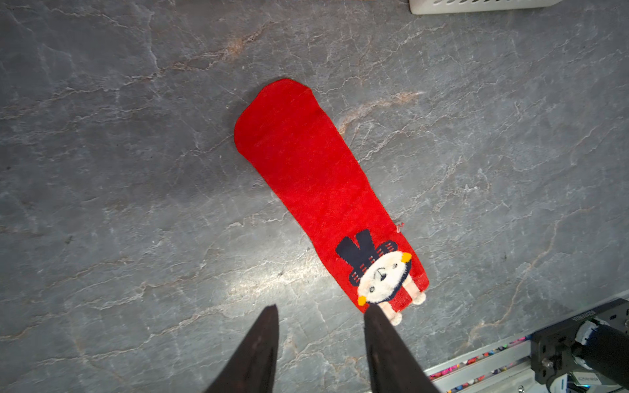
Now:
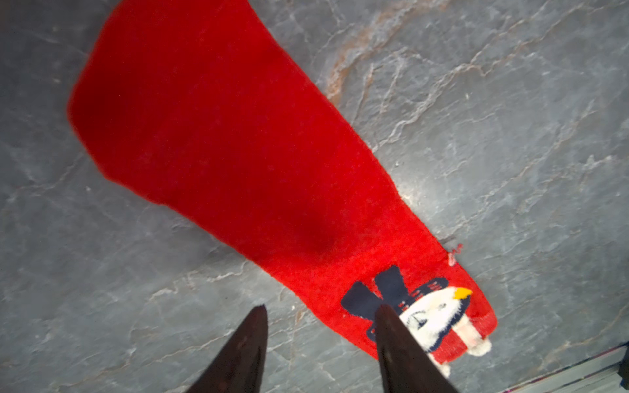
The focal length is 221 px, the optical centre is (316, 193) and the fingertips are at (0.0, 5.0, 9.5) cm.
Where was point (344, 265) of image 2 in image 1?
[339, 222]
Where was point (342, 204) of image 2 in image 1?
[341, 185]
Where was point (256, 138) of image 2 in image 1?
[306, 145]
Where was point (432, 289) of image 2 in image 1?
[388, 249]
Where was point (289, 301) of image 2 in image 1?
[305, 245]
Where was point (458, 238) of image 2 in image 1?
[402, 221]
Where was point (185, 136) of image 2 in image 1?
[276, 138]
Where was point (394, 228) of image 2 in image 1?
[367, 204]
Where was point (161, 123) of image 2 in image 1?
[268, 131]
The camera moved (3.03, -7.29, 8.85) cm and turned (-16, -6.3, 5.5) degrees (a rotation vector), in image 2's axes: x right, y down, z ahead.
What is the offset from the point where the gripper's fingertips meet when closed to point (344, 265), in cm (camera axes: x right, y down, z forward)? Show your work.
Match in image 1: (339, 222)
Lens distortion: small
Corrected for the turn = (339, 222) rotated by (16, 6.3, -5.5) degrees = (364, 156)
Parallax in y = 156 - 265 = -109 px
Pixels from centre = 156 - 193 = -37 px
Depth = (focal length * move down - pixels from centre * move ahead) / parallax = (221 * (-7.29) - (-37) * 8.85) / (-109) = (-1611.09 - (-327.45)) / (-109) = -1283.64 / (-109) = 11.8 cm
Right of the camera: about 1.5 cm
Down from the camera: about 3.5 cm
Offset = (right, down, depth) - fingertips = (1.5, 3.5, 11.8) - (0.0, 5.0, 9.5) = (1.5, -1.5, 2.3) cm
If I closed now, would that point be between the fingertips? no
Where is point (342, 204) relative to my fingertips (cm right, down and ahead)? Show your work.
Match in image 1: (341, 185)
Lens distortion: small
Corrected for the turn = (341, 185) rotated by (16, 6.3, -5.5) degrees = (364, 116)
Parallax in y = 116 - 204 = -88 px
Pixels from centre = 116 - 193 = -77 px
Depth = (focal length * move down - pixels from centre * move ahead) / parallax = (221 * (-7.29) - (-77) * 8.85) / (-88) = (-1611.09 - (-681.45)) / (-88) = -929.64 / (-88) = 10.6 cm
Right of the camera = (x - centre x) * depth / focal length = (342 - 316) * 10.6 / 221 = 1.2 cm
Down from the camera = (y - centre y) * depth / focal length = (204 - 193) * 10.6 / 221 = 0.5 cm
Offset = (right, down, depth) - fingertips = (1.2, 0.5, 10.6) - (0.0, 5.0, 9.5) = (1.2, -4.5, 1.1) cm
If I closed now, would that point be between the fingertips? no
